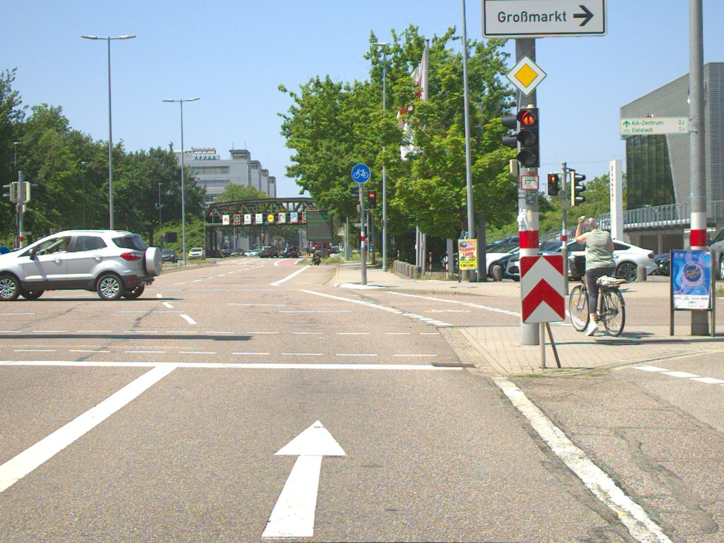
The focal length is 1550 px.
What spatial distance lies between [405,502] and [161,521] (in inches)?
58.5

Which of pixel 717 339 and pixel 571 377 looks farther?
pixel 717 339

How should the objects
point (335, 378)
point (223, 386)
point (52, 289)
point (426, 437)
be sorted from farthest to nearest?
1. point (52, 289)
2. point (335, 378)
3. point (223, 386)
4. point (426, 437)

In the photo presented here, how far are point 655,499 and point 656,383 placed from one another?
7.04 m

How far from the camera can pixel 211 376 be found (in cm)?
1674

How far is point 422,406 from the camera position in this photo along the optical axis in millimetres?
14087

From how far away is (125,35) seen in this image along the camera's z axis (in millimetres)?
66139

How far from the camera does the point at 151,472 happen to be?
10134mm

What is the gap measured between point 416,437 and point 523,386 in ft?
13.3

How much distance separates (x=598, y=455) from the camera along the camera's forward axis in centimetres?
1119

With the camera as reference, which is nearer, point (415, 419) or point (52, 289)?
point (415, 419)

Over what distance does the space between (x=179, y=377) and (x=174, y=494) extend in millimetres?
7474

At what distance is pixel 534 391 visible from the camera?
15.4 m

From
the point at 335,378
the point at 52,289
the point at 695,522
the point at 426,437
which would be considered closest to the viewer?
the point at 695,522

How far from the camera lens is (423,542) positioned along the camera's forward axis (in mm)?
7897

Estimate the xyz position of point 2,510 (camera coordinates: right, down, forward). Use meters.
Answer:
(-1.99, 1.31, 8.61)

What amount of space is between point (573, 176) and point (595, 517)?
30.1 meters

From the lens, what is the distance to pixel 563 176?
38.3 m

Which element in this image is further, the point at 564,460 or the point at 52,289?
the point at 52,289

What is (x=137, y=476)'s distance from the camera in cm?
1004

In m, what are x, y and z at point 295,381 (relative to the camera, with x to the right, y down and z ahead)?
(-0.70, 1.15, 16.33)

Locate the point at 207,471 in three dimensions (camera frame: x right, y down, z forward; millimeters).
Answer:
(-1016, 1300, 10181)

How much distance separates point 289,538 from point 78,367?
10.3 metres
